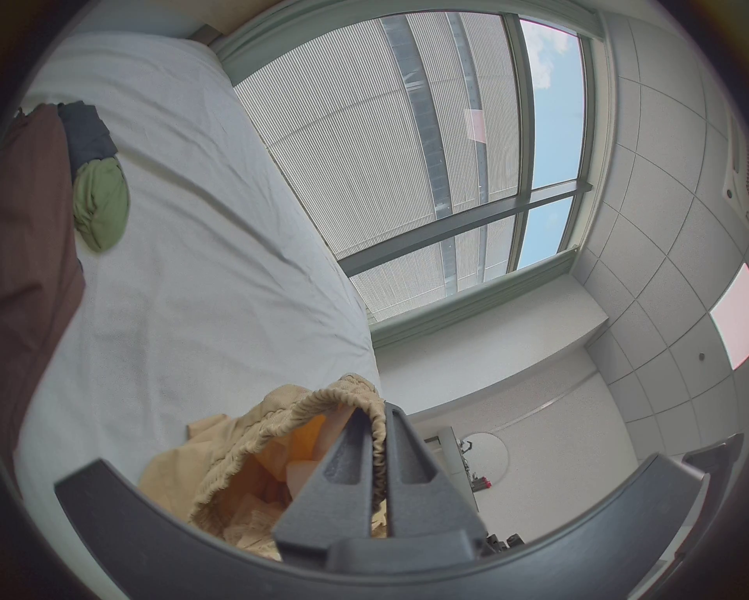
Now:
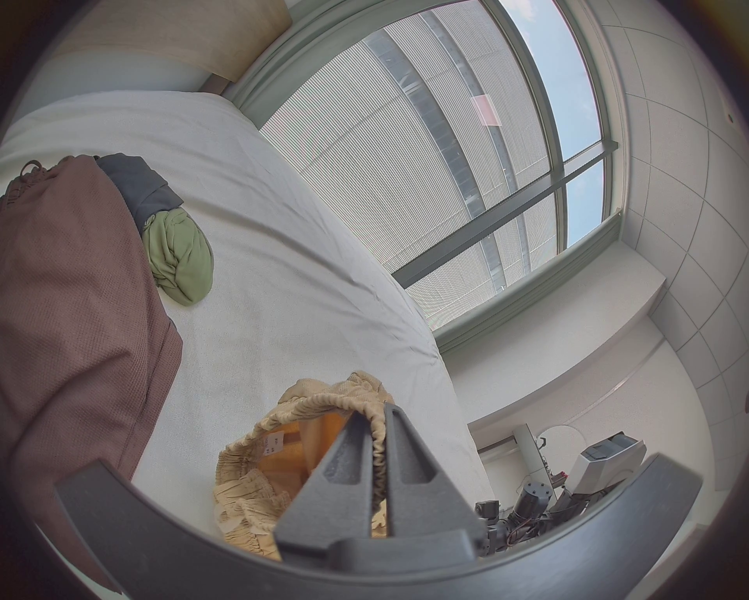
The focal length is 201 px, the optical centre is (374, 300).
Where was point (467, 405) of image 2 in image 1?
[395, 401]
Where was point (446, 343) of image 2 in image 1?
[382, 339]
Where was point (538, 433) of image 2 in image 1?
[462, 437]
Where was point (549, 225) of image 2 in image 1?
[506, 246]
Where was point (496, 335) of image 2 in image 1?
[433, 338]
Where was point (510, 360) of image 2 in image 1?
[442, 364]
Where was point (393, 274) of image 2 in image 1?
[340, 260]
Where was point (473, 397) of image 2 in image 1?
[402, 393]
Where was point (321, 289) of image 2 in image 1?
[241, 258]
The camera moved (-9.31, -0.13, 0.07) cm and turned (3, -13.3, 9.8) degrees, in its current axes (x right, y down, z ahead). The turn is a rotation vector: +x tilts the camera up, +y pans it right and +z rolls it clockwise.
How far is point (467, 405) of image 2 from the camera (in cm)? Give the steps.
In image 1: (395, 401)
Lens distortion: too large to triangulate
Estimated depth ≈ 171.0 cm
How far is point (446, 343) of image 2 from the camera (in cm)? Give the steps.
In image 1: (382, 339)
Lens distortion: small
Without the rotation = (382, 339) rotated by (-3, 13.3, -9.8) degrees = (438, 346)
Parallax in x = 438 - 446 = -8 px, too small to triangulate
Estimated depth ≈ 190.1 cm
